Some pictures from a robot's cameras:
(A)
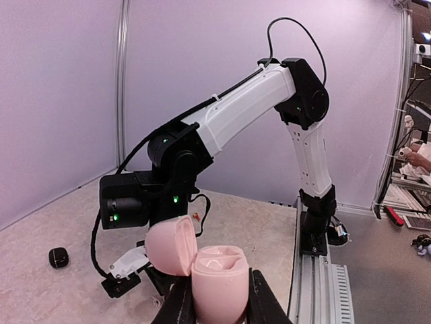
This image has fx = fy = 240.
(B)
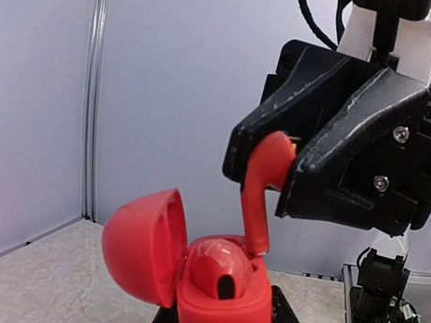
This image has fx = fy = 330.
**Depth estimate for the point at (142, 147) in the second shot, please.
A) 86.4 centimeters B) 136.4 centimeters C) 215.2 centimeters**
A

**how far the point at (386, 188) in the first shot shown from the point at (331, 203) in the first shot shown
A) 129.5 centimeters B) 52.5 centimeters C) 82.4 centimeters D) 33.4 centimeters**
D

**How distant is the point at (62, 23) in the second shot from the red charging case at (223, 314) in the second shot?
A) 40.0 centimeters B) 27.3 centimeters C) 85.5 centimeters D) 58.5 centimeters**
C

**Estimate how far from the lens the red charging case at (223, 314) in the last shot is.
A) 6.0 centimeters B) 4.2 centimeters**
A

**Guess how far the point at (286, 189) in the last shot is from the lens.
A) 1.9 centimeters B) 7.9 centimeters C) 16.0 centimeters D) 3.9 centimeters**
B

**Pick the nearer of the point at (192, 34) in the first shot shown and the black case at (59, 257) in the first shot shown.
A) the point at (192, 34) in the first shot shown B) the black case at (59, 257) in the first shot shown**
B

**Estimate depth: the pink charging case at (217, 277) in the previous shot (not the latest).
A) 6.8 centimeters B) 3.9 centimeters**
A

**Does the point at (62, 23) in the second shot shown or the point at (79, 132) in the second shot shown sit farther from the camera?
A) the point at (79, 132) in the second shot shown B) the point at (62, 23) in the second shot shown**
A

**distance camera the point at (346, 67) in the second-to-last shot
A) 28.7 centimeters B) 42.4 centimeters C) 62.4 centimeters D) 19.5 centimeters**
C

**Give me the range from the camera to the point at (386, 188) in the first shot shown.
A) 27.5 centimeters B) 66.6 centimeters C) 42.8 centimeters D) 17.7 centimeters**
B

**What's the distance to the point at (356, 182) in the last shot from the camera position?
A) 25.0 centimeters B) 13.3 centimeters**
B

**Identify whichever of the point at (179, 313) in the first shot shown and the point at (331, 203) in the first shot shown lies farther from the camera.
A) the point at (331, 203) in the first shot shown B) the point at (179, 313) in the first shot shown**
A

